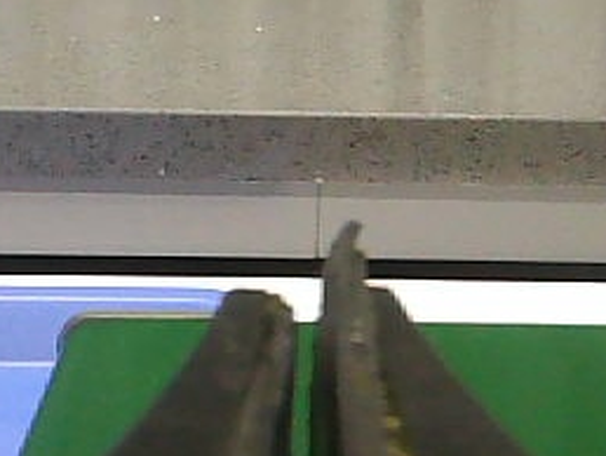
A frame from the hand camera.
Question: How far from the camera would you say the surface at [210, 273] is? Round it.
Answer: 66 centimetres

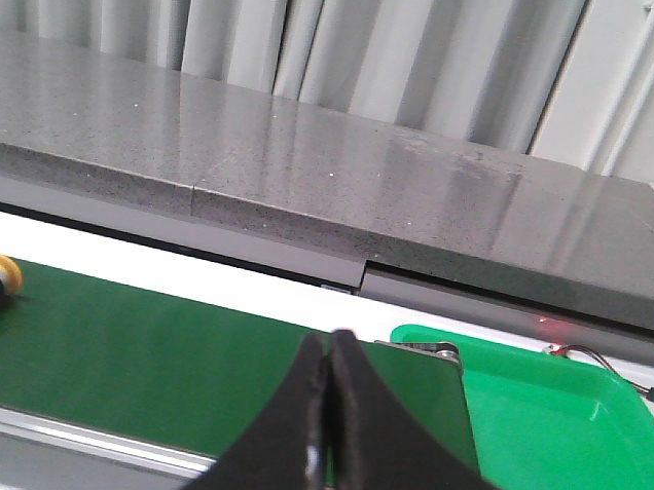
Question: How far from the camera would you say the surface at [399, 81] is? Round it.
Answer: 109 centimetres

